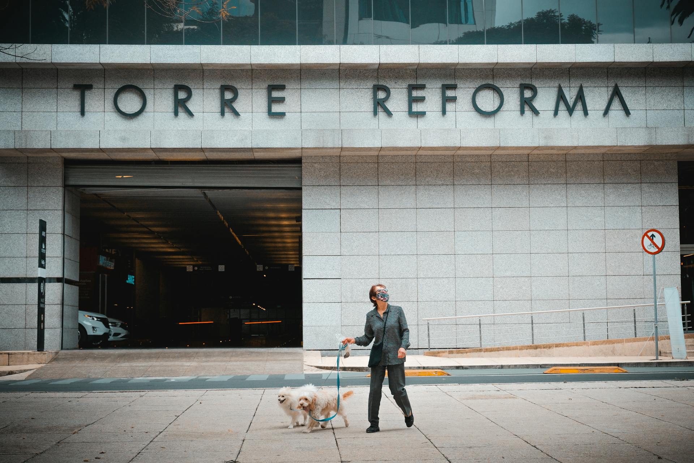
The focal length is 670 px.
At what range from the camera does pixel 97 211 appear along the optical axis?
24859mm

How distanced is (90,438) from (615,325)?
1516 centimetres

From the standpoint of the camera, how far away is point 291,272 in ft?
167

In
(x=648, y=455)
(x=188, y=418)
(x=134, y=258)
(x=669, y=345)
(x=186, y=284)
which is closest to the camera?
(x=648, y=455)

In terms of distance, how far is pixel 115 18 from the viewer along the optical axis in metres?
18.2

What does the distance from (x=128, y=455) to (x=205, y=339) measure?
2867 centimetres

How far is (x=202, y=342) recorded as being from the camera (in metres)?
29.0

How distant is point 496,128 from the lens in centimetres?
1817

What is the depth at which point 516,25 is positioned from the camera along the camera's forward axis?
18.7m

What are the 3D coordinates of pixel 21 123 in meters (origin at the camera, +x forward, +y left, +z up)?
(18.00, 8.71, 2.88)

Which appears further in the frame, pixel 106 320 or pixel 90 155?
pixel 106 320

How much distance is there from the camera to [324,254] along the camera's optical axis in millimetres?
18609

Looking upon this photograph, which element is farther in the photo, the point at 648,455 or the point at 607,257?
the point at 607,257

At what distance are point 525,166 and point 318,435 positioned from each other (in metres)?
13.3

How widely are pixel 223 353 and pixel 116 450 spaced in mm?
10928

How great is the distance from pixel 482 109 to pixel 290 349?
27.7 ft

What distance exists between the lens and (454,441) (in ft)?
23.0

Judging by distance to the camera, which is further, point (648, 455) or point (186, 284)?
point (186, 284)

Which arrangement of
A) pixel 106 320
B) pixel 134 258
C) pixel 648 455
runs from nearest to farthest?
1. pixel 648 455
2. pixel 106 320
3. pixel 134 258

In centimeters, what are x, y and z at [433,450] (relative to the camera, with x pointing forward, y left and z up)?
(654, -84, -213)

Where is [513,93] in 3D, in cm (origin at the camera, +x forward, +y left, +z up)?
(1866, -461, 384)

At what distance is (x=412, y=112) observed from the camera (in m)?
18.4

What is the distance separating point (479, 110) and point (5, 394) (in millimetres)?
13255
